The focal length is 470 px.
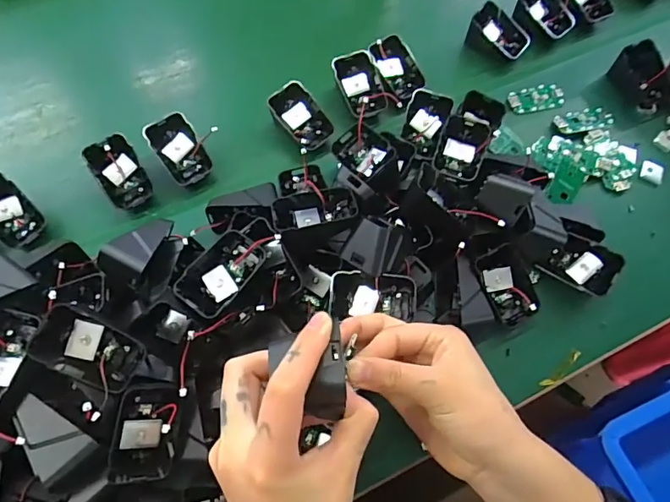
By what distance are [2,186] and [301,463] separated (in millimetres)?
400

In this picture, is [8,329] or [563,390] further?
[563,390]

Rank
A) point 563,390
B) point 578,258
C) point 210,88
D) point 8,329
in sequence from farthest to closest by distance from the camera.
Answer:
point 563,390 → point 210,88 → point 578,258 → point 8,329

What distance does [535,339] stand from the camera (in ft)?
1.405

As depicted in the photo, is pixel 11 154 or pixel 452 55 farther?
pixel 452 55

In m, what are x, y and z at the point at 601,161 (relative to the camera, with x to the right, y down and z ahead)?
(0.282, -0.095, 0.502)

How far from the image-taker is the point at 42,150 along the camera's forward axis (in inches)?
19.56

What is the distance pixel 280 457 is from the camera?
0.734ft

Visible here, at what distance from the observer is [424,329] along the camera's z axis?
310 mm

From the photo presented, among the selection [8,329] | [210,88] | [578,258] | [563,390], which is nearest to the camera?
[8,329]

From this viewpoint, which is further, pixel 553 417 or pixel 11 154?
pixel 553 417

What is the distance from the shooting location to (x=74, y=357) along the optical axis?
33.9 cm

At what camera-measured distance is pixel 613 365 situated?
3.770ft

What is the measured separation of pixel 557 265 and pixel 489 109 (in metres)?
0.169

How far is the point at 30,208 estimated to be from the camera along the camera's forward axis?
44.8cm

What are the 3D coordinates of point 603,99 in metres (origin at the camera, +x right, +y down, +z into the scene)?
(0.303, -0.171, 0.534)

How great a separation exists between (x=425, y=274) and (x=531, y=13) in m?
0.387

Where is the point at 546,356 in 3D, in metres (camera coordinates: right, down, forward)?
(0.190, 0.095, 0.426)

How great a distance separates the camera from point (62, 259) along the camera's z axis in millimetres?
411

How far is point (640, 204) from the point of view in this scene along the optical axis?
49.1 centimetres

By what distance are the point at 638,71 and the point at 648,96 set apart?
3.1 centimetres

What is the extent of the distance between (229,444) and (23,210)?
1.130 feet

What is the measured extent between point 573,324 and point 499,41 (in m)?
0.340
